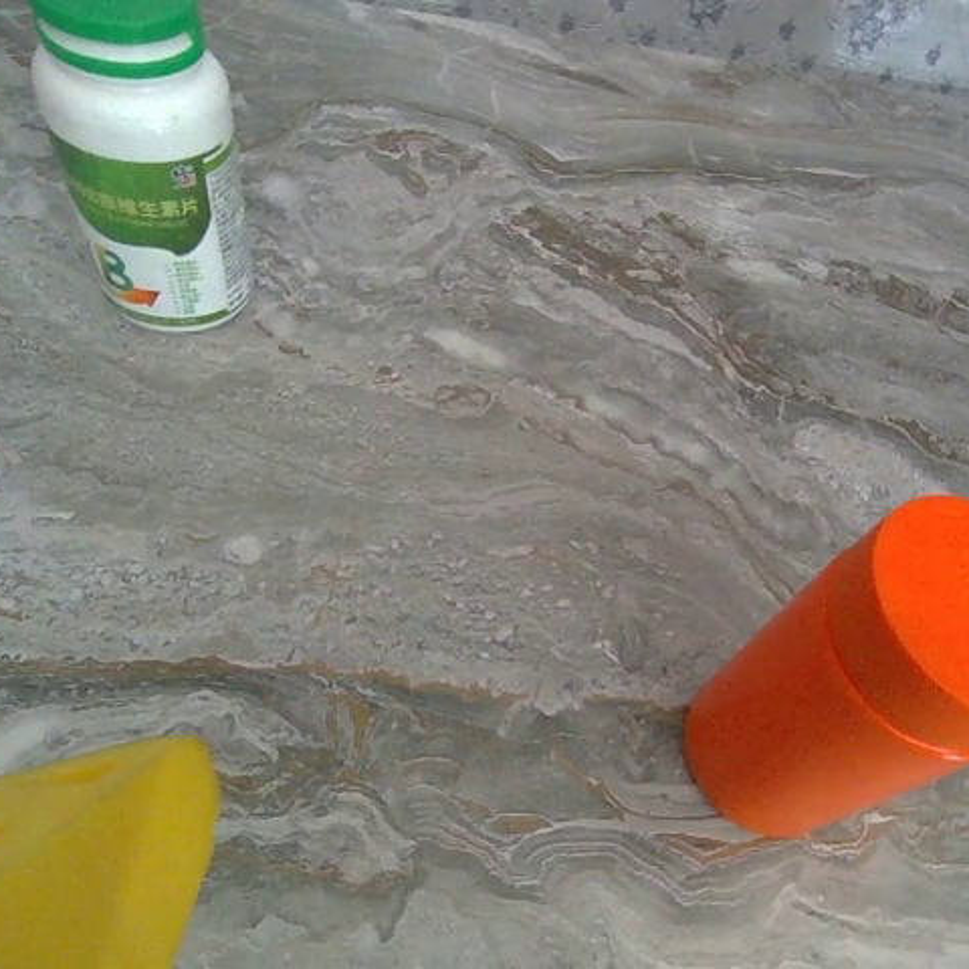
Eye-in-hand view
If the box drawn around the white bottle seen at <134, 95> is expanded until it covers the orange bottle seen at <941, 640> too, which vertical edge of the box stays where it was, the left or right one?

left

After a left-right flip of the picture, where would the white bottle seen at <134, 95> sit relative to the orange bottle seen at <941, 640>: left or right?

right

